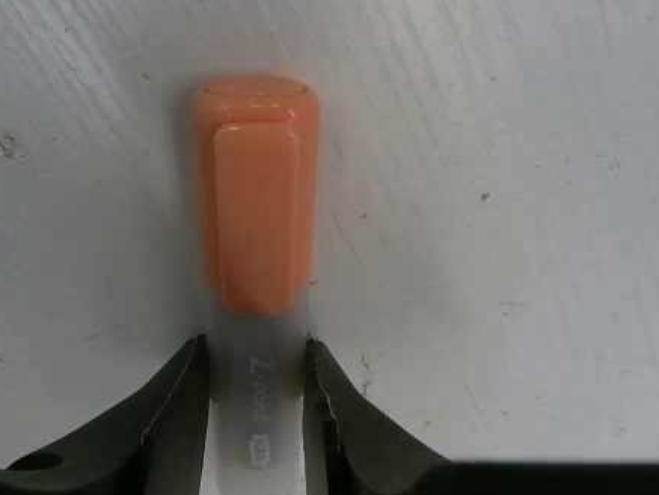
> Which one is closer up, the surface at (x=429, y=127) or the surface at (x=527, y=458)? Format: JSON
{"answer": "surface at (x=429, y=127)"}
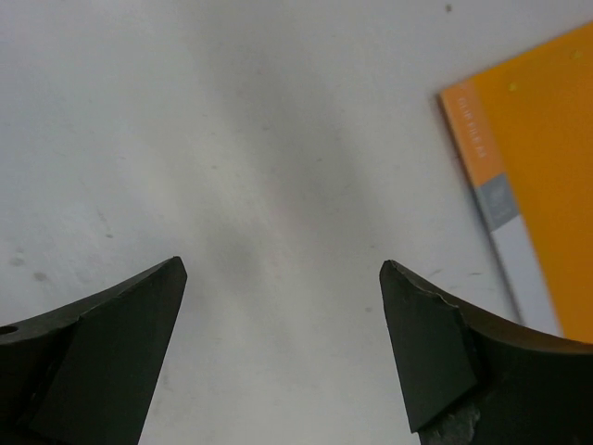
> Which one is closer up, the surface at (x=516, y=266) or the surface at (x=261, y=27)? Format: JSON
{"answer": "surface at (x=261, y=27)"}
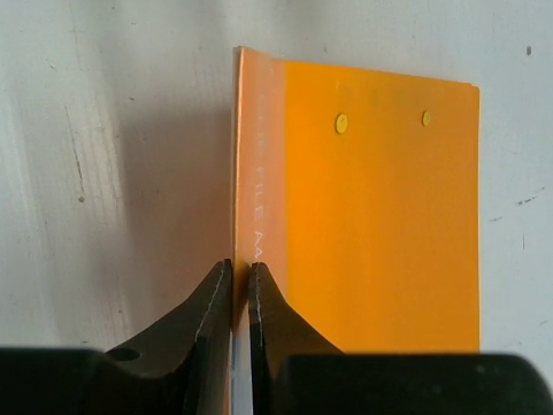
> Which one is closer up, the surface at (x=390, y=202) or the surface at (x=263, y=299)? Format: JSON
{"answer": "surface at (x=263, y=299)"}
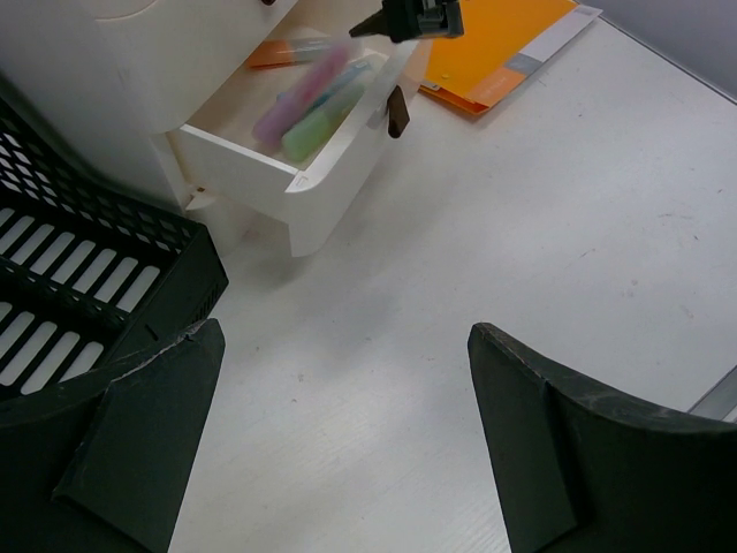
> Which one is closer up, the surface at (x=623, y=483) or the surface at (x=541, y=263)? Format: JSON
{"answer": "surface at (x=623, y=483)"}
